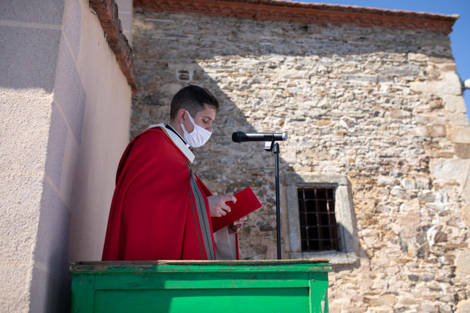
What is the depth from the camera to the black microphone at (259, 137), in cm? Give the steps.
Opposite edges: (231, 137), (287, 137)
Actual size across the line of sight ≈ 38.5 cm
Apparent size = 287 - 231 = 56 px
Focal length ≈ 380 px
Distance = focal length × actual size / apparent size = 380 × 38.5 / 56 = 261.2 cm
